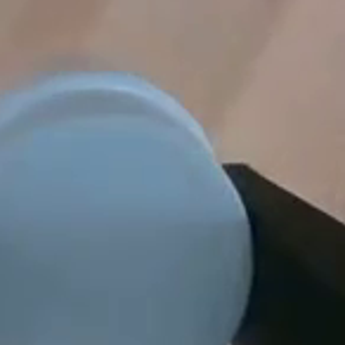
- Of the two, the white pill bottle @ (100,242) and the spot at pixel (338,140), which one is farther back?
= spot at pixel (338,140)
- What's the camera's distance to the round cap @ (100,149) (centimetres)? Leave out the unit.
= 8.8
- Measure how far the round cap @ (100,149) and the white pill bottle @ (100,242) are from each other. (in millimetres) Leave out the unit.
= 11
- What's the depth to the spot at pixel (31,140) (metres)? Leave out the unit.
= 0.086
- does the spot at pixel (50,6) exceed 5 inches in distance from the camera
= yes
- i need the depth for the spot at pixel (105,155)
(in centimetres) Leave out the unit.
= 8.8
